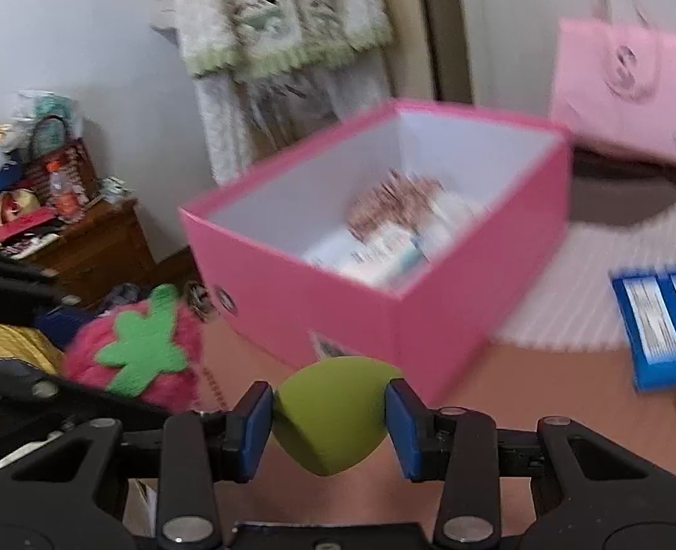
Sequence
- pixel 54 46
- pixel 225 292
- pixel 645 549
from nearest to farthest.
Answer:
pixel 645 549
pixel 225 292
pixel 54 46

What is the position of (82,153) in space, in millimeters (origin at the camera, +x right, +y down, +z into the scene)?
(-664, -319, 1083)

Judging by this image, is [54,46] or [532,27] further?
[54,46]

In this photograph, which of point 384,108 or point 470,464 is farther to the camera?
point 384,108

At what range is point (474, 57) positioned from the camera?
0.879m

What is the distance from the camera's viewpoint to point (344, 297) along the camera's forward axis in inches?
8.31

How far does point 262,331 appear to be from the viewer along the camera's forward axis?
301mm

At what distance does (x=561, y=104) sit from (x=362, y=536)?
0.837m

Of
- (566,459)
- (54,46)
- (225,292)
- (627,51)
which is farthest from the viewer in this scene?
(54,46)

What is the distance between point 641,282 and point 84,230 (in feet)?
3.381

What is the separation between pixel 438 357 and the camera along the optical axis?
242 millimetres

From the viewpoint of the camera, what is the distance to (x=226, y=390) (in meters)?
0.304

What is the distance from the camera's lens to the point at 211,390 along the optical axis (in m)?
0.306

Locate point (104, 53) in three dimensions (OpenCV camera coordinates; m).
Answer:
(-0.650, -0.623, 1.109)

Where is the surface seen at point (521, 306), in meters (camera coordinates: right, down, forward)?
(0.126, 0.021, 0.308)

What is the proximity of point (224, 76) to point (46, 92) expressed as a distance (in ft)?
1.799

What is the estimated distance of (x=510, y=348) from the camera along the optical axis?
27.6 centimetres

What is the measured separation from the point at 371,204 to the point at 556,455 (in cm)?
34.5

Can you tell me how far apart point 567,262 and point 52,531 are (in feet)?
1.193

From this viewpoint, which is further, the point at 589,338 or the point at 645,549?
the point at 589,338

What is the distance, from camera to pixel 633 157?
680mm

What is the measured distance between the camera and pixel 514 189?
25.7cm

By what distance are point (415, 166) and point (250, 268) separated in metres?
0.256
